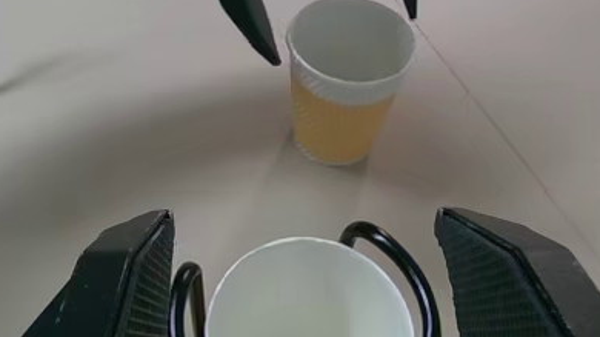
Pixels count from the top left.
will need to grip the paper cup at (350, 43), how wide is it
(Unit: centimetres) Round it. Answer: 6 cm
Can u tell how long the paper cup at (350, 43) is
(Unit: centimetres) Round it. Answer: 10 cm
